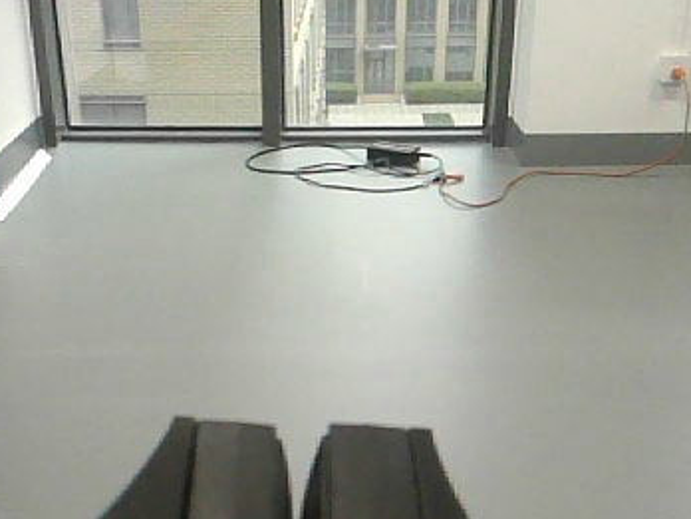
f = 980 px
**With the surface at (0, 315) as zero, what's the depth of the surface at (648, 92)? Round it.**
Approx. 1.0m

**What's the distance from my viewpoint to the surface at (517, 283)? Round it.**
Approx. 2.4m

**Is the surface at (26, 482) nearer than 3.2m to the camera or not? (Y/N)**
Y

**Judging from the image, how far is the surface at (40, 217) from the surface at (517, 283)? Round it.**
Approx. 1.4m

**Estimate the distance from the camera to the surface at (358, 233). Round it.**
Approx. 2.7m

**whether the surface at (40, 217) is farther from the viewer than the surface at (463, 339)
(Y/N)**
Y

